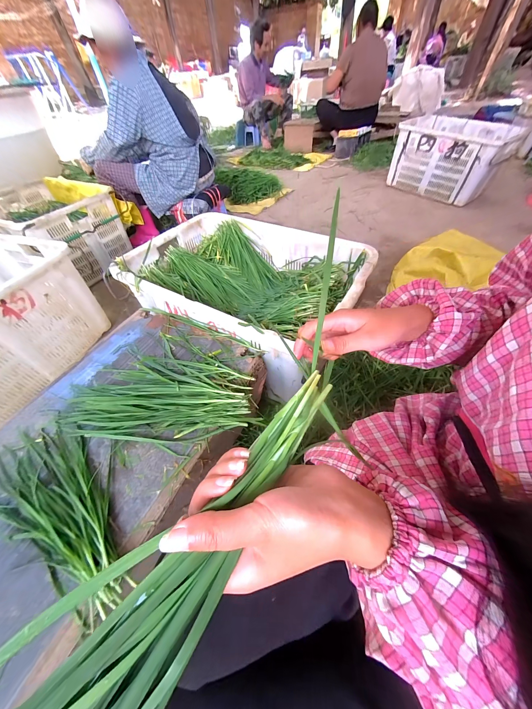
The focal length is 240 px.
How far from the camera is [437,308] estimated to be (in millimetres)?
245

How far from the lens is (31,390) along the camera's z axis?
0.840 metres

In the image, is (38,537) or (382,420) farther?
(38,537)

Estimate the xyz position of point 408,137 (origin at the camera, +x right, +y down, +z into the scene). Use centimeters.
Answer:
(97.2, -148.4, 163.8)

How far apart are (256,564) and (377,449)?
0.189 meters

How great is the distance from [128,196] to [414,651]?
181.2cm

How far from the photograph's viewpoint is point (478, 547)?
0.133 meters

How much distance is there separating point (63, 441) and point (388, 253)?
1.638m

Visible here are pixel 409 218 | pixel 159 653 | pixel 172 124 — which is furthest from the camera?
pixel 409 218

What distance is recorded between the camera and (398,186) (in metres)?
1.763

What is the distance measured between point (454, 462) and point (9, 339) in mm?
1106

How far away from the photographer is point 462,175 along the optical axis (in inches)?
59.94

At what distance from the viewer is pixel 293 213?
6.040ft

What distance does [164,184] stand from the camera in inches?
50.64

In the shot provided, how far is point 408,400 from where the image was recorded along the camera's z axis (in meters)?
0.397

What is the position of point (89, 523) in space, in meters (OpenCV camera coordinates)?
(-0.269, 0.258, 0.366)

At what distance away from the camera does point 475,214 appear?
5.520ft

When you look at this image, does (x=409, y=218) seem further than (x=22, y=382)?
Yes

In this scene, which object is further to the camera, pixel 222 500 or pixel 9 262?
pixel 9 262

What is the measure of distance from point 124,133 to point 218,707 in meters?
1.722

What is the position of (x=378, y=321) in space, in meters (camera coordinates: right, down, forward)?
(0.107, -0.031, 0.227)

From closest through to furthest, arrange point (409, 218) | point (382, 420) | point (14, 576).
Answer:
point (382, 420)
point (14, 576)
point (409, 218)

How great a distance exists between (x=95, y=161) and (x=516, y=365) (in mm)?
1714
